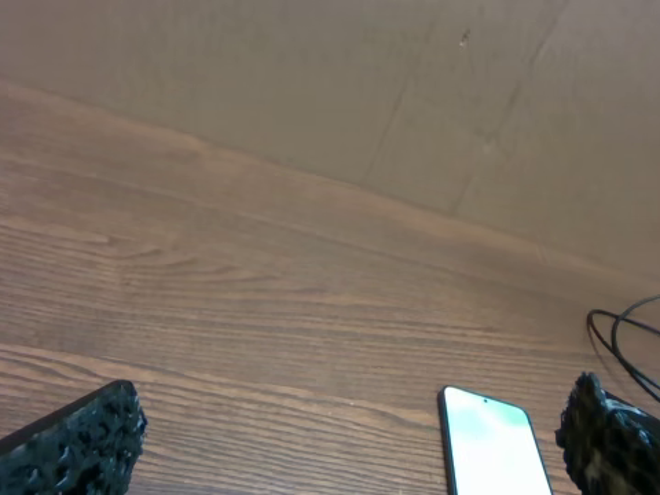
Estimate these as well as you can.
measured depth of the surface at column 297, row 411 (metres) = 0.29
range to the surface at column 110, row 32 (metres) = 0.53
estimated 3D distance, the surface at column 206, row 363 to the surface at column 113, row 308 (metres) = 0.08
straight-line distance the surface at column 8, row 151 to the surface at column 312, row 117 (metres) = 0.32
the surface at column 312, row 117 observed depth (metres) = 0.59
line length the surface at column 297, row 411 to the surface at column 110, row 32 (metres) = 0.48
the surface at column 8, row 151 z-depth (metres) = 0.43
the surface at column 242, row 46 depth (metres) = 0.54
